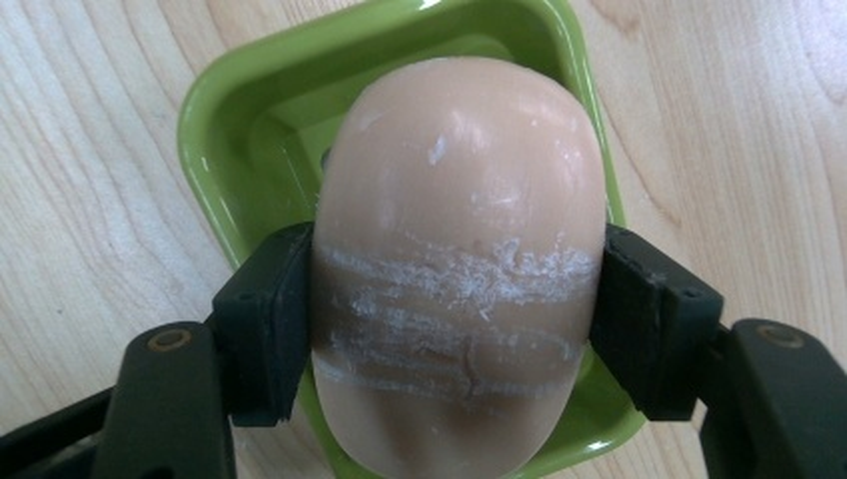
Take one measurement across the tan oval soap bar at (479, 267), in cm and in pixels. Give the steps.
Physical span ≈ 5.4 cm
Endpoints: (312, 267), (598, 267)
Span in pixels = 598 - 312 = 286 px
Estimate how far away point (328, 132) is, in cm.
11.8
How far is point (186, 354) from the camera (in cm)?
6.2
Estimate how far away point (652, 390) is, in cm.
7.3
